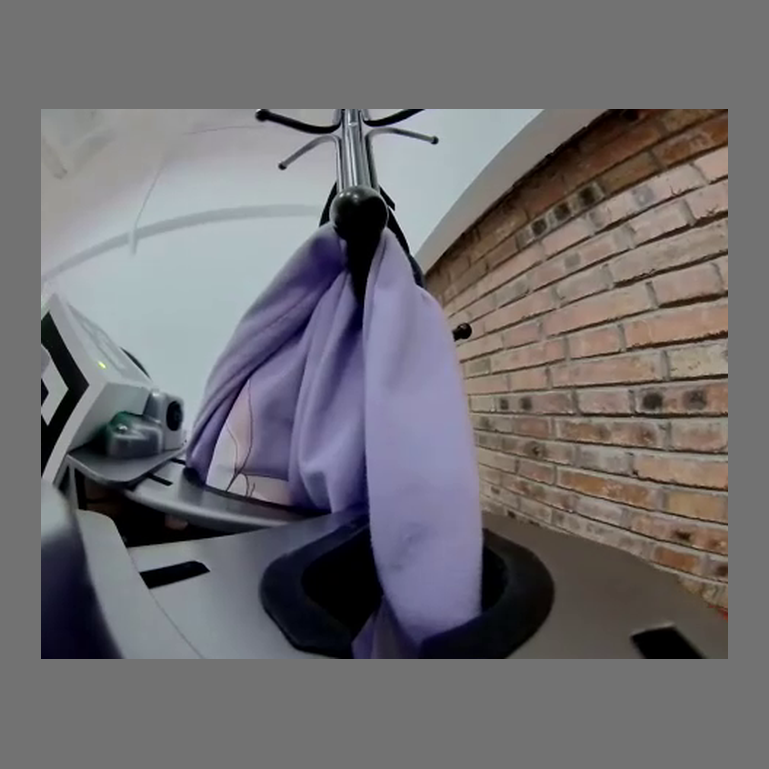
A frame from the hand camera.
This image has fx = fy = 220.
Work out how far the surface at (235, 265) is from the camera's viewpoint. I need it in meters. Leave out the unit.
0.988
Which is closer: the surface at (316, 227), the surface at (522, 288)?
surface at (522, 288)
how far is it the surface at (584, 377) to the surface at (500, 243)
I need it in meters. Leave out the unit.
0.410
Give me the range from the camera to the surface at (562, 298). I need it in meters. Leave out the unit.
0.362
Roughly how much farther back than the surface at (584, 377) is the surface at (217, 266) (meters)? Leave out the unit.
0.627
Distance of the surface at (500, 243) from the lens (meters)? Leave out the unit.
0.494
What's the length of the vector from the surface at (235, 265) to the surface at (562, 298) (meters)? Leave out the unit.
1.389
